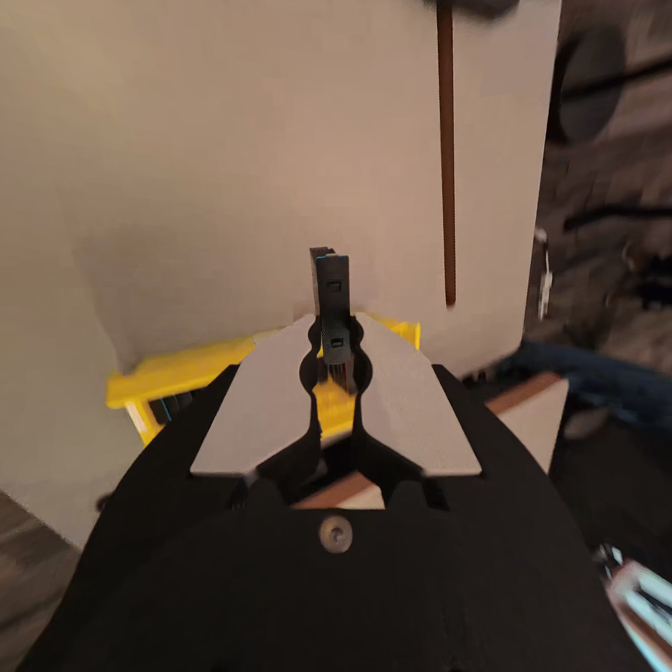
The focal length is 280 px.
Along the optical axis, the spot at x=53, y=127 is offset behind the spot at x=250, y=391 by 0.131 metres.
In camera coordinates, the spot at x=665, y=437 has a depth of 0.837 metres.
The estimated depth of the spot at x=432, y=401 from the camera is 0.081 metres.
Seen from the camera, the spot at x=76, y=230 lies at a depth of 0.242 metres.
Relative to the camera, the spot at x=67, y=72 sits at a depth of 0.208 metres.
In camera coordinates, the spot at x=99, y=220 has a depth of 0.246 metres.
